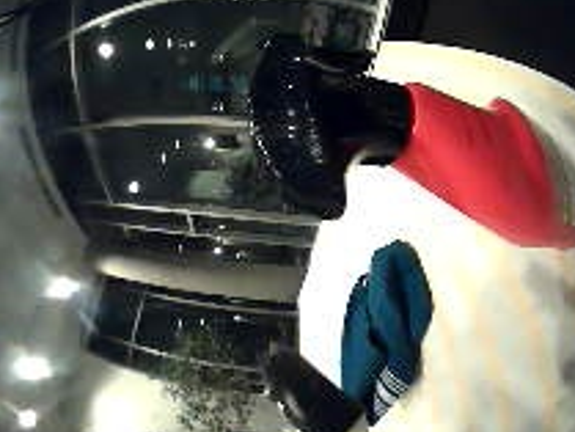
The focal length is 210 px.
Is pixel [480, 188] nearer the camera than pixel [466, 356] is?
yes
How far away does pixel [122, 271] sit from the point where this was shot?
~294.1 centimetres
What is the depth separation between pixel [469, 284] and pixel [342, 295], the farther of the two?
~48.7 centimetres
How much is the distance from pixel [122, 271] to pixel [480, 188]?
~420.3 centimetres
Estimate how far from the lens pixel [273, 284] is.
~311.4 centimetres
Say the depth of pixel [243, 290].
~306.4 centimetres
